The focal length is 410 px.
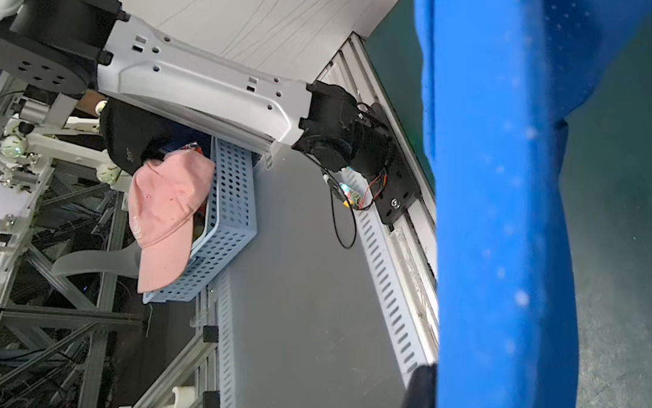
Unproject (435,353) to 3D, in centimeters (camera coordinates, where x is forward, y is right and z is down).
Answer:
(45.3, 12.3, 15.2)

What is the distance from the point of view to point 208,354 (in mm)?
877

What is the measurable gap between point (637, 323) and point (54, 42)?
54.9cm

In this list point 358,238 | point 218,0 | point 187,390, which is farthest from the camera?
point 187,390

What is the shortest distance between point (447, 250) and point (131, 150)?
0.890 m

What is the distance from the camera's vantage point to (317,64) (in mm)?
843

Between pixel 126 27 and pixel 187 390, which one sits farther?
pixel 187 390

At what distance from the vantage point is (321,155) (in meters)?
0.528

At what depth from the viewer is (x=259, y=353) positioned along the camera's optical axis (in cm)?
74.3

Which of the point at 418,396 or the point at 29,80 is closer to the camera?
the point at 418,396

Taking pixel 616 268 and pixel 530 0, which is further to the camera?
pixel 616 268

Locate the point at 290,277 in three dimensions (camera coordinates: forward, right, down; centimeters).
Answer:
(73.7, -4.7, 10.9)

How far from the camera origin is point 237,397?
0.756 meters

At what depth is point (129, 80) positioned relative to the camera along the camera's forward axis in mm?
455

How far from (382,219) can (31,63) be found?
0.380 metres

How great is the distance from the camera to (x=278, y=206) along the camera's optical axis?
0.846 meters

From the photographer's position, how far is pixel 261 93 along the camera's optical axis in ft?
1.566

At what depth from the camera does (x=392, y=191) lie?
1.833 ft

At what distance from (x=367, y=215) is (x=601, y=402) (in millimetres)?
376

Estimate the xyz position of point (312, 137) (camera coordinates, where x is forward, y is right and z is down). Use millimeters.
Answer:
(507, -10, -75)

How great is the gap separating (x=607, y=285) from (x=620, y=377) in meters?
0.069

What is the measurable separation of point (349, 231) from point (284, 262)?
0.165 metres

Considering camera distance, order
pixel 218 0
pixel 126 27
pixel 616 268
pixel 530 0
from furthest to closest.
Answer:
pixel 218 0 → pixel 126 27 → pixel 616 268 → pixel 530 0
